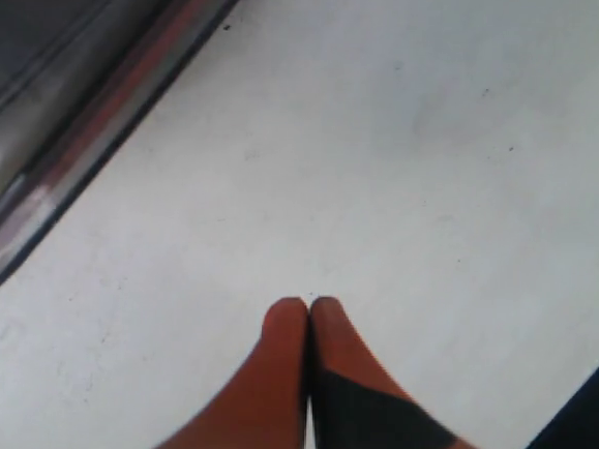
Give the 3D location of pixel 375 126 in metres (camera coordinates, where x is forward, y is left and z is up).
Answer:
(0.195, -0.029, 0.038)

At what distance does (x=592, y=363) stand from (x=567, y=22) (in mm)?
157

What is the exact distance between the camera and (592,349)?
0.245m

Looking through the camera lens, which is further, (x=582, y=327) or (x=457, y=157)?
(x=582, y=327)

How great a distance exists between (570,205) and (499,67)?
70mm

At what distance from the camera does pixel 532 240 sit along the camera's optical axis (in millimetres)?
223

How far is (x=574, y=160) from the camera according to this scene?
0.217m

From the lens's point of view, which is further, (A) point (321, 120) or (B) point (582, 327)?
(B) point (582, 327)

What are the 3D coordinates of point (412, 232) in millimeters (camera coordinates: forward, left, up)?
(209, -46, -3)

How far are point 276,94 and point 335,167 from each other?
36 millimetres

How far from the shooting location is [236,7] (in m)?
0.174

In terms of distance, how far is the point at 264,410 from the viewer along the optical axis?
7.4 cm

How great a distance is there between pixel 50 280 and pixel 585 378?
0.784 feet

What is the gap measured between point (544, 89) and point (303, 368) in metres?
0.171

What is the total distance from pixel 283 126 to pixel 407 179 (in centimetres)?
5.4

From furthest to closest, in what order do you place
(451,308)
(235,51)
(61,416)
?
(451,308), (61,416), (235,51)

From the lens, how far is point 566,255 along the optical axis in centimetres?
22.8

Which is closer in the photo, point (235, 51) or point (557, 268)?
point (235, 51)

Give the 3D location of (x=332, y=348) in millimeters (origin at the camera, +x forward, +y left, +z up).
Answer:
(92, -6, -22)

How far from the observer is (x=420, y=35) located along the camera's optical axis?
18.9 centimetres

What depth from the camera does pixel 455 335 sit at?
227 millimetres

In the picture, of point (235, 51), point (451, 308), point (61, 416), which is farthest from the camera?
point (451, 308)

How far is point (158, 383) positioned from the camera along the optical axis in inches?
7.97
